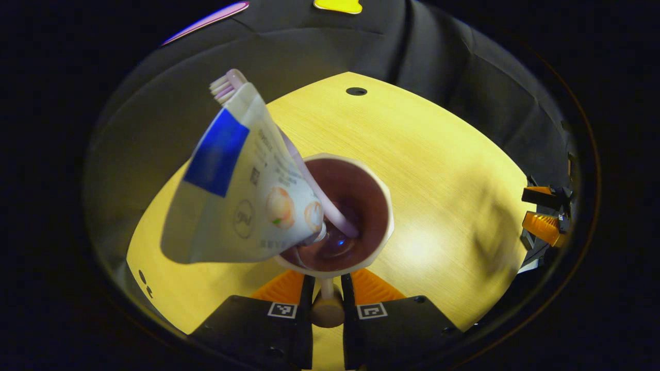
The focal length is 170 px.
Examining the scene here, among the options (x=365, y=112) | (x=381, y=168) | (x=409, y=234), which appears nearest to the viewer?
(x=409, y=234)

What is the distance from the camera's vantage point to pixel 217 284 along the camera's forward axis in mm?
168

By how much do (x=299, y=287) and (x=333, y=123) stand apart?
29.6 centimetres

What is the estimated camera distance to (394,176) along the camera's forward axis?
0.238 metres

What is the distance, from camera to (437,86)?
427 mm

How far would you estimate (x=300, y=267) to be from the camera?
0.253ft

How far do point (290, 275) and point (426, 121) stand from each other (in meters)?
0.396

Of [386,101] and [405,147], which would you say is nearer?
[405,147]

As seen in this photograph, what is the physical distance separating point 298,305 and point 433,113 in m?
0.460

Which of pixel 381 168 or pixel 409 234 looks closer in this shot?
pixel 409 234

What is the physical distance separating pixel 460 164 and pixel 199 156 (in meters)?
0.354

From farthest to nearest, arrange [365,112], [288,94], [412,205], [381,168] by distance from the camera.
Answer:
[288,94], [365,112], [381,168], [412,205]

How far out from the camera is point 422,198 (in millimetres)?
220

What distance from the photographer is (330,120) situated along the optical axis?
29.4 centimetres

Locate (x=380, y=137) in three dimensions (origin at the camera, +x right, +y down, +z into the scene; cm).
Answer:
(9.3, -10.5, 27.3)

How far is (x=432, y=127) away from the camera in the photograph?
0.285 meters

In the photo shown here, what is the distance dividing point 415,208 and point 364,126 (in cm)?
18.9

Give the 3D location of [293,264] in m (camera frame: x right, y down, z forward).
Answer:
(-0.019, 0.045, 0.077)

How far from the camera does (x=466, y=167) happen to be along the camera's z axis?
0.234m

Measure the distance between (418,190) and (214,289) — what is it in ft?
1.211

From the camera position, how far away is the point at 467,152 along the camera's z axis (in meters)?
0.246

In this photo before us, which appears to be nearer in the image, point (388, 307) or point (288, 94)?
point (388, 307)

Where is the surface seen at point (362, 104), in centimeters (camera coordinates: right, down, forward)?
(7.5, -21.3, 31.7)
